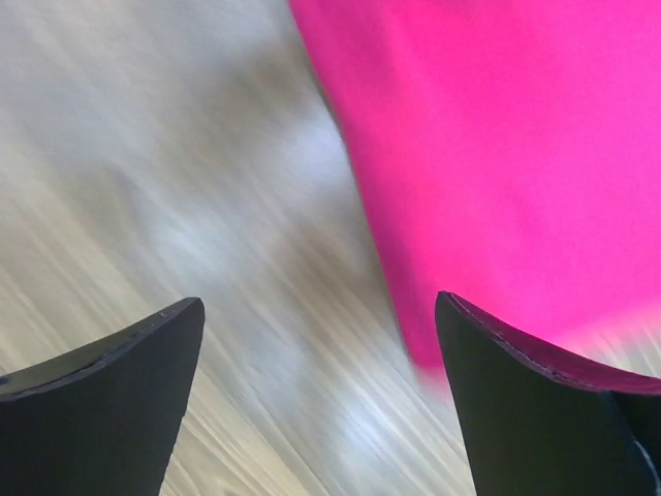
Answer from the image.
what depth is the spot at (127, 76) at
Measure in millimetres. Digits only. 186
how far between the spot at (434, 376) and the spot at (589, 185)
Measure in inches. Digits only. 5
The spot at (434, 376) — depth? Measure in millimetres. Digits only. 206
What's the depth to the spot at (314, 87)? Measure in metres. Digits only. 0.19
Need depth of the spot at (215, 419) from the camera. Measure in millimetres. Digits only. 210
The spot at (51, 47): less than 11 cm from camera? No
